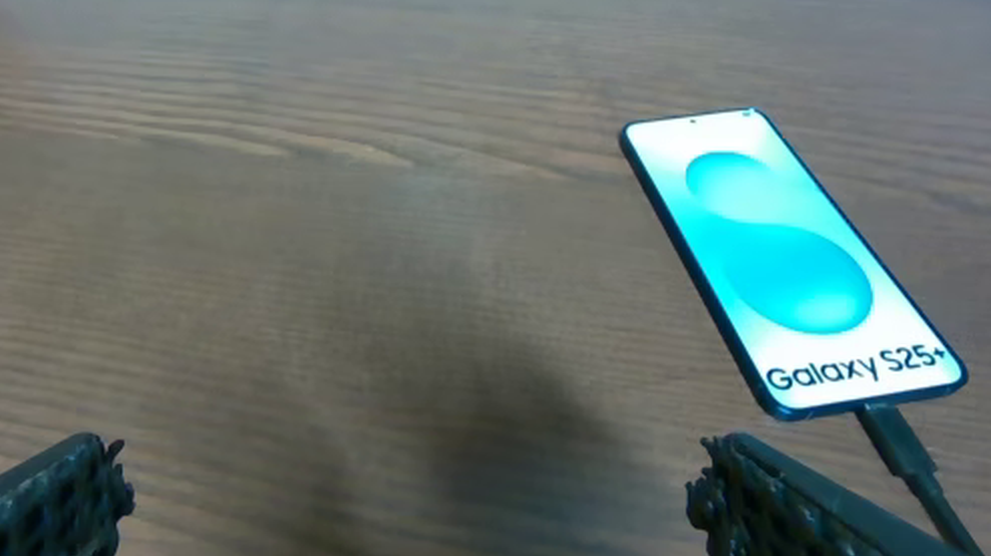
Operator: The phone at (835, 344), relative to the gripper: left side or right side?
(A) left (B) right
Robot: B
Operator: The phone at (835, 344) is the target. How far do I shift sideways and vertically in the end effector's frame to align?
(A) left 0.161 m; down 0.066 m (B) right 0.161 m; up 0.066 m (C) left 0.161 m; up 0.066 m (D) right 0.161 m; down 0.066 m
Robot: D
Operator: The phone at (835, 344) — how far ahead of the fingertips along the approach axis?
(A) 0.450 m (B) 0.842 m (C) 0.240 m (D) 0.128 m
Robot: D
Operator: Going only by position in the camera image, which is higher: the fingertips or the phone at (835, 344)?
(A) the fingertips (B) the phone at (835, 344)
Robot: B
